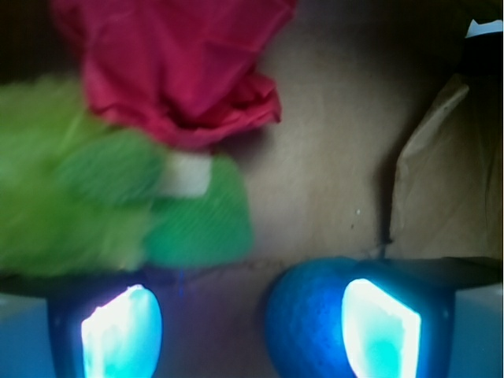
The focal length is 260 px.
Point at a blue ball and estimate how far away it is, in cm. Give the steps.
Location: (303, 311)
Opposite edges: (265, 317), (340, 318)
Span in the image = sqrt((340 - 265)**2 + (318 - 317)**2) = 75 px
Physical span ~ 2.4 cm
Depth = focal length * physical span / span in the image = 260 * 2.4 / 75 = 8.3 cm
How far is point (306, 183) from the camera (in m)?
0.09
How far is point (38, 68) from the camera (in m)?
0.08
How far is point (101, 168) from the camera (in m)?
0.04
